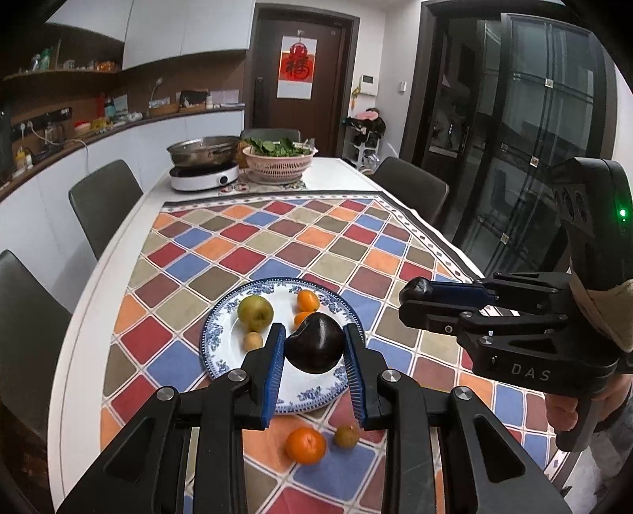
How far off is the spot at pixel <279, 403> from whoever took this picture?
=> 23.6 centimeters or so.
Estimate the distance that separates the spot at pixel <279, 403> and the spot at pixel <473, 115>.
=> Around 181.1 centimeters, point to point.
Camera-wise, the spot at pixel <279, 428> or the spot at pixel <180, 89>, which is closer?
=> It looks like the spot at pixel <279, 428> is nearer.
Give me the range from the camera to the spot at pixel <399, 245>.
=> It's 54.3 centimeters away.
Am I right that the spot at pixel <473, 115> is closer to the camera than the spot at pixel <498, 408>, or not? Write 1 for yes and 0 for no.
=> 0
